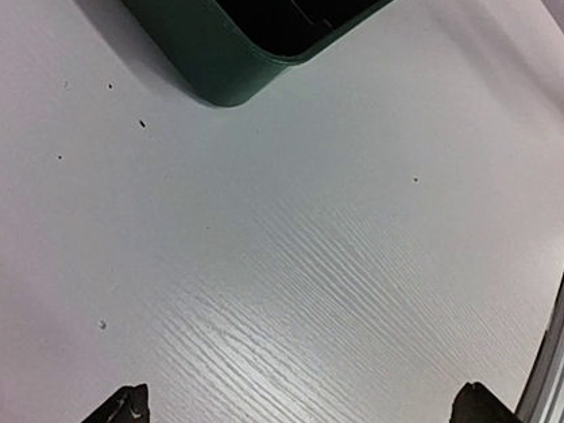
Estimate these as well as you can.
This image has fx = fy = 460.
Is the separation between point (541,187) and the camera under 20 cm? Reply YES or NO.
NO
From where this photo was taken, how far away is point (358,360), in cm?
30.6 cm
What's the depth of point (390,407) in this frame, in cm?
31.0 cm
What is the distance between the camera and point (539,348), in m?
0.411 m
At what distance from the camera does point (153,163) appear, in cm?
26.9 cm
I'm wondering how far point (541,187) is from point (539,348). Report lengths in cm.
18.3 cm
